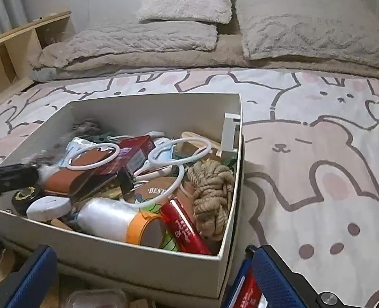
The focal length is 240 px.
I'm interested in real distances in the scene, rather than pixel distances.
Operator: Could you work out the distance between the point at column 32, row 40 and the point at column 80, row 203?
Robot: approximately 113.6 centimetres
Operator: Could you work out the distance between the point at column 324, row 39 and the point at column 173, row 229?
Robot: approximately 86.3 centimetres
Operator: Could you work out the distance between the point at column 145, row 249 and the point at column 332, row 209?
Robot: approximately 27.2 centimetres
